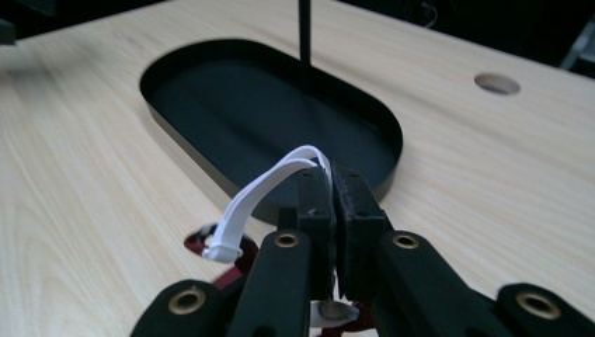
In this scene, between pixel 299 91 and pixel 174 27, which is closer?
pixel 299 91

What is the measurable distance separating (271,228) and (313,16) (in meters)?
0.401

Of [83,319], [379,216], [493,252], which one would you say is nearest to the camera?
[379,216]

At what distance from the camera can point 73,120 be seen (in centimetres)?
32.0

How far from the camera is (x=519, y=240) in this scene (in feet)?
0.686

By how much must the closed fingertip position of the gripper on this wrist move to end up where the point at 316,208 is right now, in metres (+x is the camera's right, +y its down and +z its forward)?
(-0.004, 0.002, -0.033)

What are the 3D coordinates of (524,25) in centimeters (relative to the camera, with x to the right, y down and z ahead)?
(86.6, -54.5, 114.8)

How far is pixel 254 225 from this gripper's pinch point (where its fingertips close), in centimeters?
12.2

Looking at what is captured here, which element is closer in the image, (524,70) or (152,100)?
(152,100)

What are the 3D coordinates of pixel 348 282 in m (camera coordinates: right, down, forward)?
(0.013, 0.029, 0.077)

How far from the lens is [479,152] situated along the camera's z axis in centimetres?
27.1

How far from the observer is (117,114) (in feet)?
1.066

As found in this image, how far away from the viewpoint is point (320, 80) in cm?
31.7

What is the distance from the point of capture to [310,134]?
28.7 cm

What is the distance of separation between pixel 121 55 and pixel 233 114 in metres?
0.234

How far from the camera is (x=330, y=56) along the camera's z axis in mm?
398

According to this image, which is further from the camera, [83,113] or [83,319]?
[83,113]

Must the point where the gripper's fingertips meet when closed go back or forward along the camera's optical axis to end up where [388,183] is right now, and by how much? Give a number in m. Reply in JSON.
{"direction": "forward", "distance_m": 0.109}

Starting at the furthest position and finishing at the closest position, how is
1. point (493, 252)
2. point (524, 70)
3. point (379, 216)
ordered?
point (524, 70) > point (493, 252) > point (379, 216)

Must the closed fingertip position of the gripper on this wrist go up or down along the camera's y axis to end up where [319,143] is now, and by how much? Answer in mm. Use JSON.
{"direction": "up", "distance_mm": 31}

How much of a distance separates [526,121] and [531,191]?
99mm

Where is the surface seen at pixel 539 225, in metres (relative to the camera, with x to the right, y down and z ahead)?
(0.175, 0.040, 0.217)

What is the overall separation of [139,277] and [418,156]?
23.7cm

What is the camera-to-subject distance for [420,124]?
300 millimetres

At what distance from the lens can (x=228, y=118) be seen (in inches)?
12.16

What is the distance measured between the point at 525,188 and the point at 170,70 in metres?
0.378

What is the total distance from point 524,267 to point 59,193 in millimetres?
351
